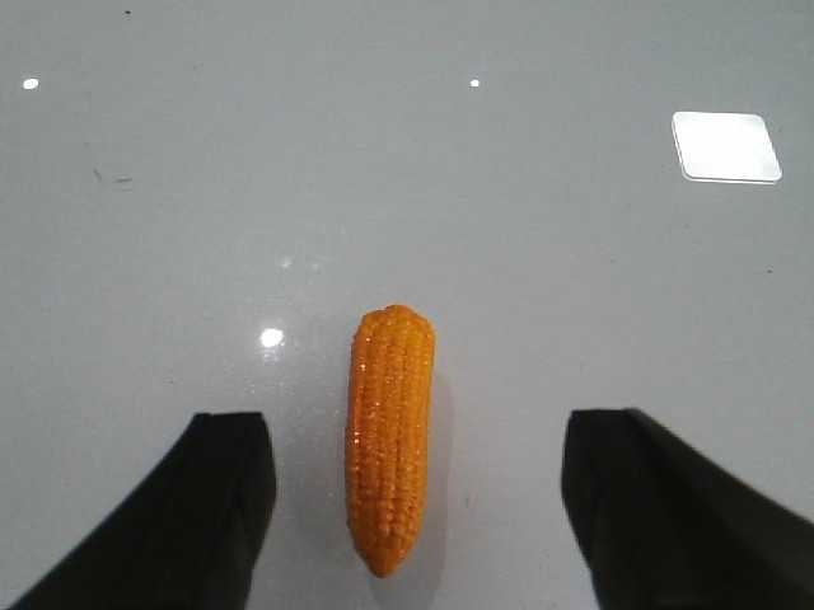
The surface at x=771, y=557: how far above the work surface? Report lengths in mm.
It's 255 millimetres up.
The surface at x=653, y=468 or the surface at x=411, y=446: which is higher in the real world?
It's the surface at x=653, y=468.
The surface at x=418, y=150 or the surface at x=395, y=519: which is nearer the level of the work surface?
It's the surface at x=418, y=150.
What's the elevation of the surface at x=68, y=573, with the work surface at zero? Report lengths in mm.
It's 251 millimetres up.
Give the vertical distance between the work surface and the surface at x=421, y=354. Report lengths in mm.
Its height is 40 millimetres.
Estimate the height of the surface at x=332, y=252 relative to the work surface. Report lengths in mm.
Its height is 0 millimetres.
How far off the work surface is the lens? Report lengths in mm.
It's 330 millimetres up.
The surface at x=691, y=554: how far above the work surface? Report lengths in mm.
It's 245 millimetres up.
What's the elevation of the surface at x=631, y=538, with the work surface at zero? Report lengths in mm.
Its height is 241 millimetres.
